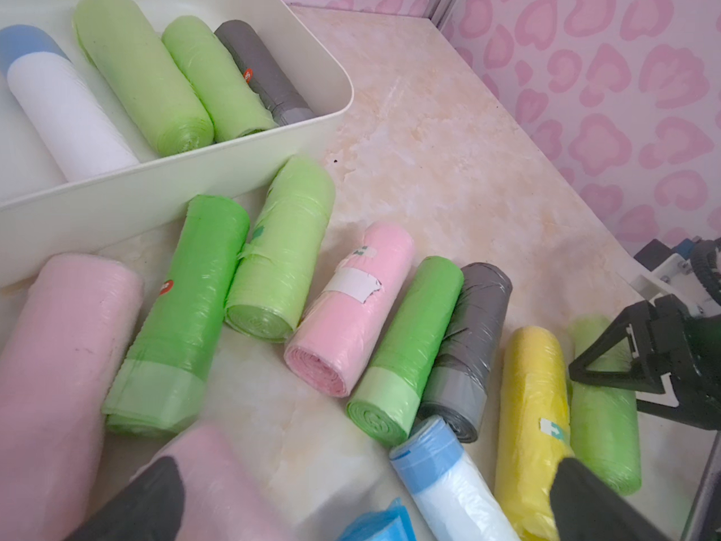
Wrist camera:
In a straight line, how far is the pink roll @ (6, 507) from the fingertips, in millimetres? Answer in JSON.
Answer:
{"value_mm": 159}
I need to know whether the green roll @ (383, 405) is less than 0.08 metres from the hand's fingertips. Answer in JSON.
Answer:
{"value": false}
